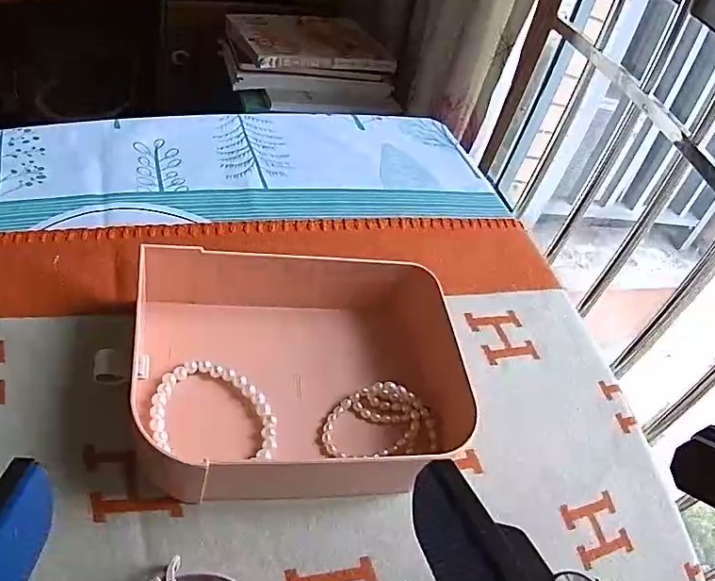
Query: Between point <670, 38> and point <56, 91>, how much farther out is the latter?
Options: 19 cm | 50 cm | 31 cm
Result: 50 cm
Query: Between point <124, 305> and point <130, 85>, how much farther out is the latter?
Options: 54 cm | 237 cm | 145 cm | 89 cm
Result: 89 cm
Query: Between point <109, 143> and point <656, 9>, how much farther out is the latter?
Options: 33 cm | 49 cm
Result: 49 cm
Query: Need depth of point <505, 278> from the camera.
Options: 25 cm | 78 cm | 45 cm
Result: 45 cm
